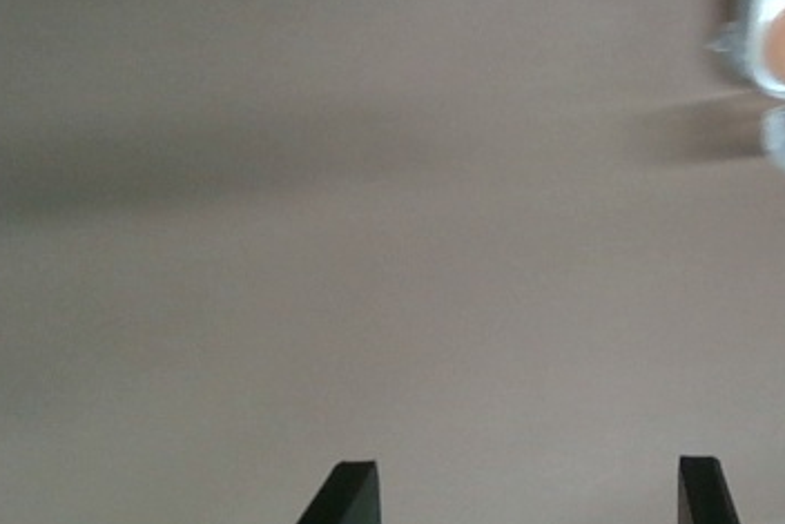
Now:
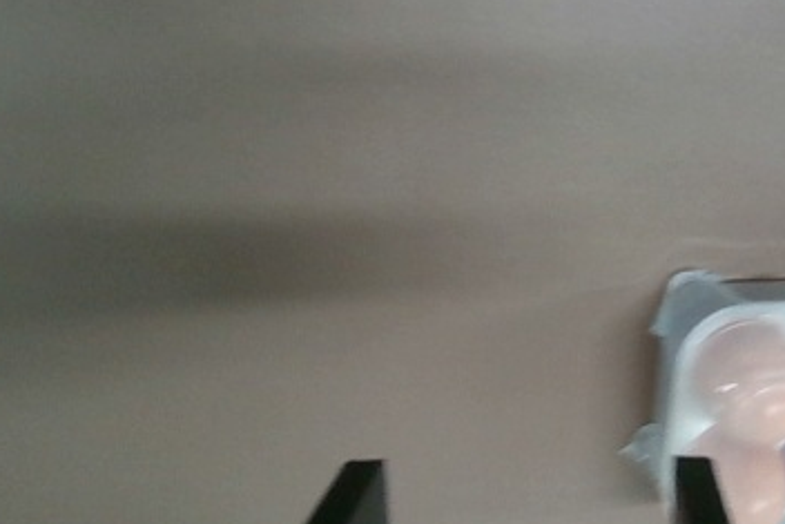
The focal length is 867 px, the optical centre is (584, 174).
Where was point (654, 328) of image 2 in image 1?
out of view
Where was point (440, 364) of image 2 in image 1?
out of view
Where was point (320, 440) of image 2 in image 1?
[469, 29]
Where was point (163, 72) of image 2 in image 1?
out of view
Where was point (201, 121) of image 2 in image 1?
out of view
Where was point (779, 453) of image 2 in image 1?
out of view
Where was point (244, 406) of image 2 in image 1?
out of view
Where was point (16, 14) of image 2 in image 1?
out of view
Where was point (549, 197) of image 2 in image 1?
out of view
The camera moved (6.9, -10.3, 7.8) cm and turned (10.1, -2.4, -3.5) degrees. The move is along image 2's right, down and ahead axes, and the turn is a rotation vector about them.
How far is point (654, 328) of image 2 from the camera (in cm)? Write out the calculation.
In image 1: out of view, so can't triangulate
Depth by eye ≈ 35.8 cm
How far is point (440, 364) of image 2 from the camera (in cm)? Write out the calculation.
In image 1: out of view, so can't triangulate
Depth by eye ≈ 34.3 cm
